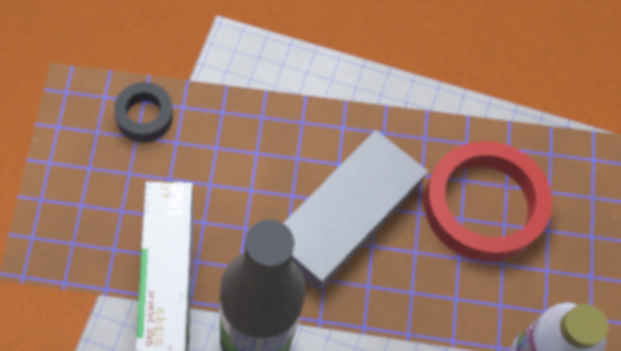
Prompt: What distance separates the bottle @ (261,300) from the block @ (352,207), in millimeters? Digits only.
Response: 206

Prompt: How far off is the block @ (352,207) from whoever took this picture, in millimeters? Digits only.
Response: 817

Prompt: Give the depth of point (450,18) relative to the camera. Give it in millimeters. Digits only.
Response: 2032

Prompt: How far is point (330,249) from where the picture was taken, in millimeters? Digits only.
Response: 800

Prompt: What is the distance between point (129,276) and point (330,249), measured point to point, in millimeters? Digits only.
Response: 172

